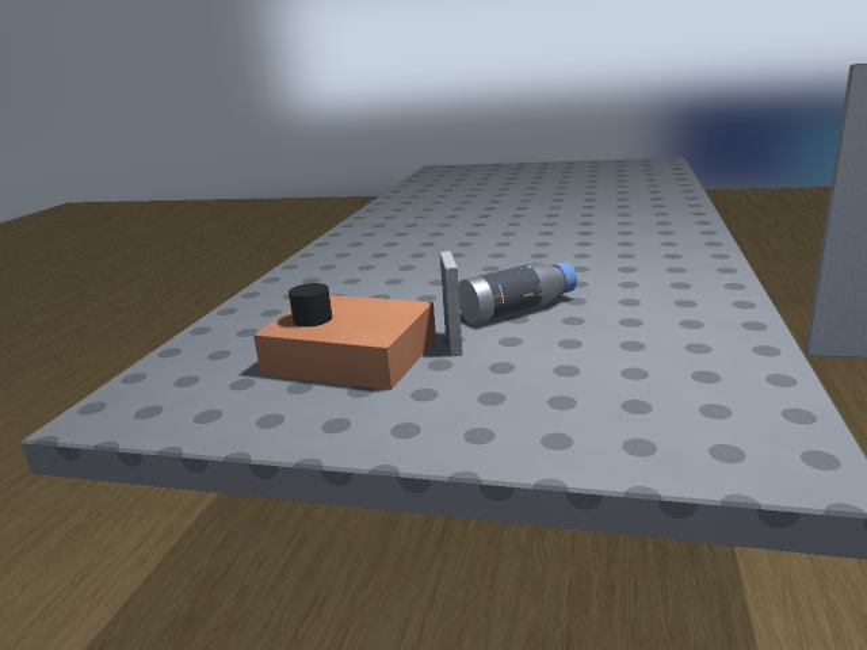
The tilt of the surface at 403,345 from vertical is 0°.
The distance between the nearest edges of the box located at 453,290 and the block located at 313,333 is 1 centimetre.
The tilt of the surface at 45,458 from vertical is 0°.
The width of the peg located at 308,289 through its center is 3 centimetres.
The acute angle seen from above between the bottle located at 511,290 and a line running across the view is 27°.
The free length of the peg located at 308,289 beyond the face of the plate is 3 centimetres.
